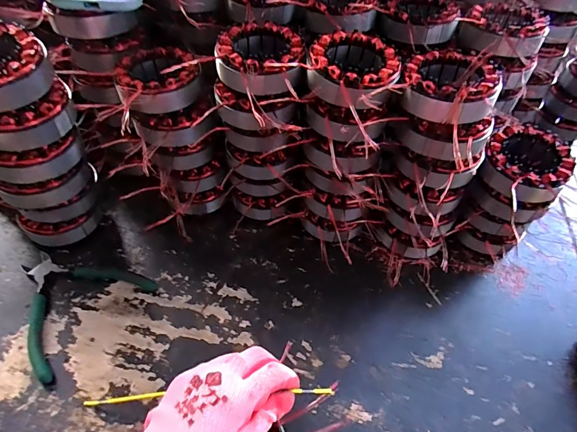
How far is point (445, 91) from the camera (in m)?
0.322
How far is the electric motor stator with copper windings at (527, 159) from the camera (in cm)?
38.8
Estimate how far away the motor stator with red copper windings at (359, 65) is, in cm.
35.0
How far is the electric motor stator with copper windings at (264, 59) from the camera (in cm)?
35.6
